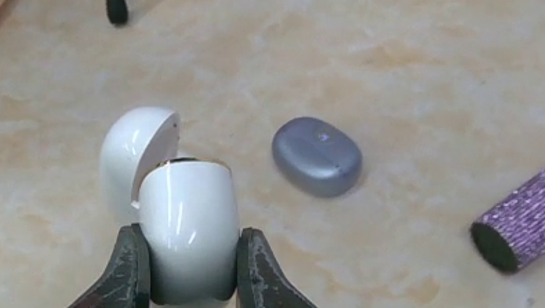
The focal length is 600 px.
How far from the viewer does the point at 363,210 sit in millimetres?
396

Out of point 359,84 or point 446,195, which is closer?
point 446,195

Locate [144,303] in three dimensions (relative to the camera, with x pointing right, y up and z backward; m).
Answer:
(-0.021, -0.024, -0.095)

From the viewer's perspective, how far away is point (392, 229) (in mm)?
385

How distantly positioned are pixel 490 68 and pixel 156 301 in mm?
433

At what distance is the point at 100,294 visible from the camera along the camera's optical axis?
0.10 m

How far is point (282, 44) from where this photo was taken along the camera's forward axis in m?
0.51

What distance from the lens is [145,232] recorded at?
0.427 ft

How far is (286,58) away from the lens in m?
0.50

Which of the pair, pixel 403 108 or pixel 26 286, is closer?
pixel 26 286

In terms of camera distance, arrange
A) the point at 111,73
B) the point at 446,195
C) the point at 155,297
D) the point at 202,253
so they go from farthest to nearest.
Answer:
1. the point at 111,73
2. the point at 446,195
3. the point at 202,253
4. the point at 155,297

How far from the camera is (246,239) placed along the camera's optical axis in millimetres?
134

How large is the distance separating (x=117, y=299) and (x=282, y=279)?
0.03m

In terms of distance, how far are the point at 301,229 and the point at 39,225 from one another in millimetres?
181

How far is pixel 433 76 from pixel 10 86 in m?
0.35

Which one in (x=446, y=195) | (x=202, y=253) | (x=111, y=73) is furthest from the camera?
(x=111, y=73)

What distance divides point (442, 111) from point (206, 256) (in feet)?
1.16

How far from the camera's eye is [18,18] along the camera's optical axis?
22.28 inches

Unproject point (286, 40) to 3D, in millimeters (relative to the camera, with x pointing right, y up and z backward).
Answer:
(11, 97, -516)

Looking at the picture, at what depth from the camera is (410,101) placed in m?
0.46

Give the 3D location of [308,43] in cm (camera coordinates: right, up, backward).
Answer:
(2.9, 9.3, -51.0)

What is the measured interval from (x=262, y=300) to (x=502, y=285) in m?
0.29

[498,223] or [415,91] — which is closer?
[498,223]
